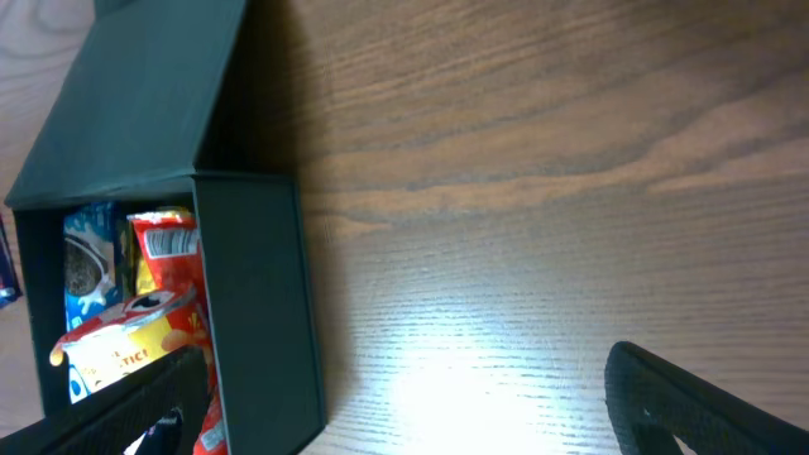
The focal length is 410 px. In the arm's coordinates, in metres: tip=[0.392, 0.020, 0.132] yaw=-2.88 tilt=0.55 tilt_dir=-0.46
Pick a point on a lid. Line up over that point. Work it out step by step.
Lid: at (121, 133)
Spot straight below the gripper: (511, 272)
Error right in the image ≈ -0.231 m
Error up in the image ≈ 0.080 m
Image right, in the arm's axes = (cos(yaw), sin(yaw)) = (cos(-2.88), sin(-2.88)) = (-0.966, -0.259)
Image up, in the arm's axes = (-sin(yaw), cos(yaw)) = (0.259, -0.966)
Move = error right × image right + error up × image up = -0.231 × (-0.966, -0.259) + 0.080 × (0.259, -0.966) = (0.244, -0.017) m
Target = tip + move = (0.392, 0.020) + (0.244, -0.017) = (0.636, 0.003) m
Distance to move = √(0.244² + (-0.017)²) = 0.245 m
Lined up to begin with (within 0.02 m)? 0.245 ≥ 0.02, so no
